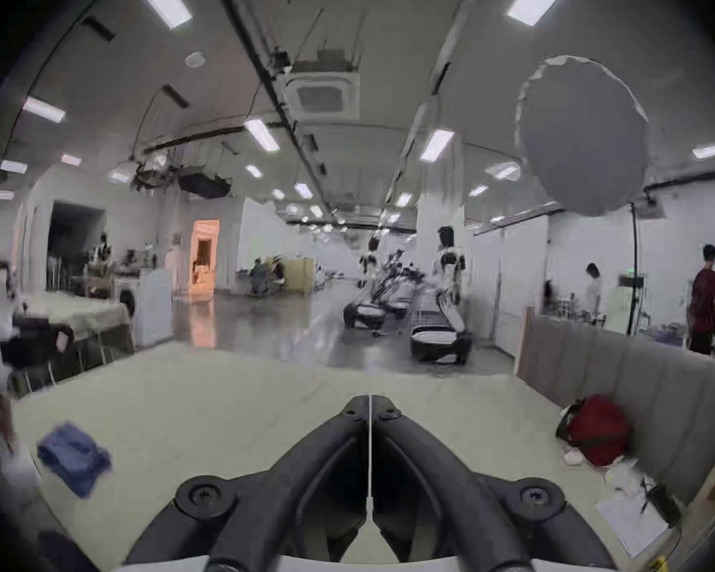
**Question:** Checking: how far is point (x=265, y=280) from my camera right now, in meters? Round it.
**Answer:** 6.67 meters

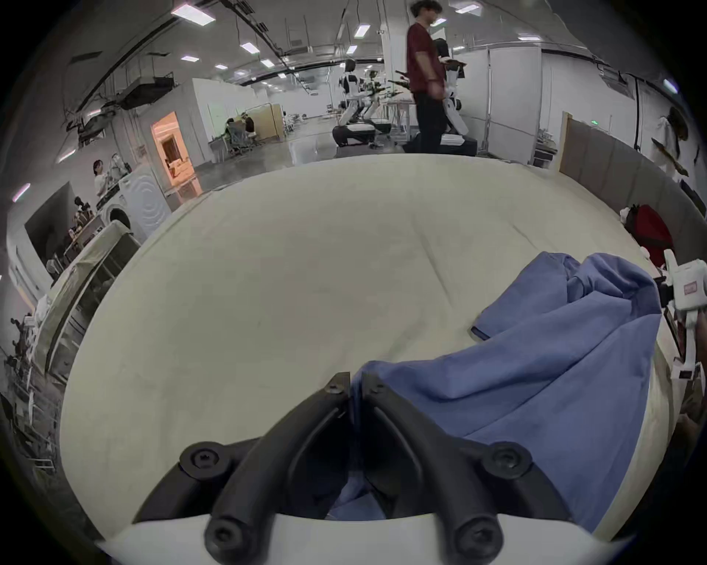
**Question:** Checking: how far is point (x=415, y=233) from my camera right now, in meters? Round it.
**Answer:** 0.32 meters

